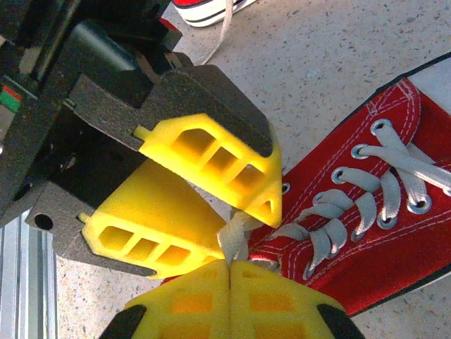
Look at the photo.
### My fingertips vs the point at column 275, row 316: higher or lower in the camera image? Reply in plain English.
The fingertips are higher in the camera image.

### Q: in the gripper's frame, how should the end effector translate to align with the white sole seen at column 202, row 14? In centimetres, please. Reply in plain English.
Go 2.5 cm to the left and 9.1 cm up.

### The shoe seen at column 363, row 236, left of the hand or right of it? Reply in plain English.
right

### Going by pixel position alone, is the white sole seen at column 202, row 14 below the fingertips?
No.

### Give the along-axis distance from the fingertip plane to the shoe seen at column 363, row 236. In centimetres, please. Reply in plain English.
3.0 cm more.

